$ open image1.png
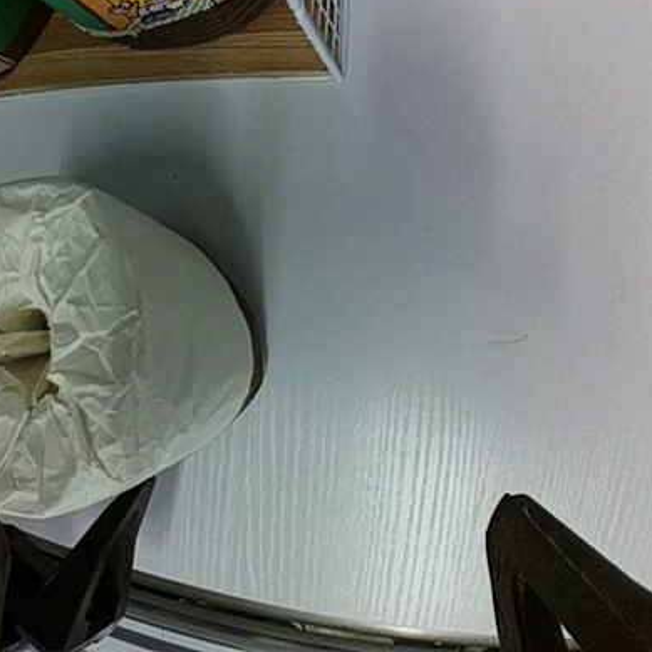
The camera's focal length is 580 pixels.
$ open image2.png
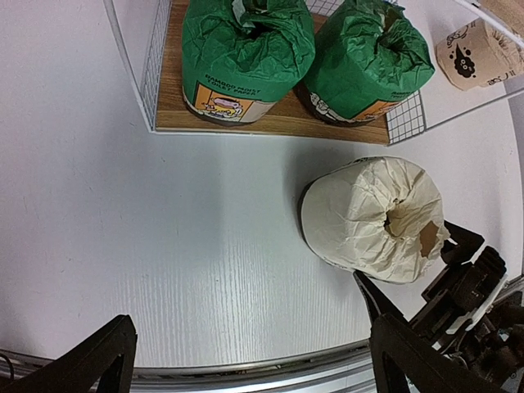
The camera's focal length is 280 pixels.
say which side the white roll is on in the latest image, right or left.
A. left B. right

B. right

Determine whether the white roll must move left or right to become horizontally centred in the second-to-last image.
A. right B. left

A. right

